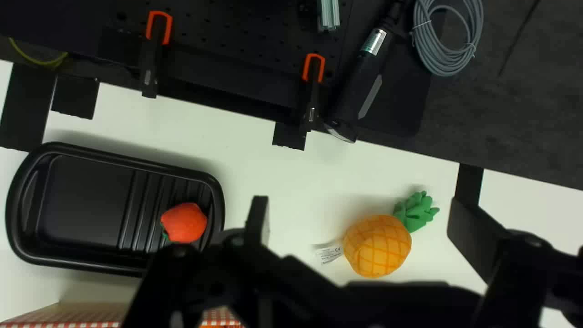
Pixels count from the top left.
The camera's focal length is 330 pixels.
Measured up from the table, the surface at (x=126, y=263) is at 0.8 inches.
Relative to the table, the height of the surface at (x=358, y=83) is 1.0 inches.
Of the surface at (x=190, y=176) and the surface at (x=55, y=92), the surface at (x=190, y=176) is higher.
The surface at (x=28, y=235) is 0.7 inches above the table.
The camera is 19.4 inches above the table.
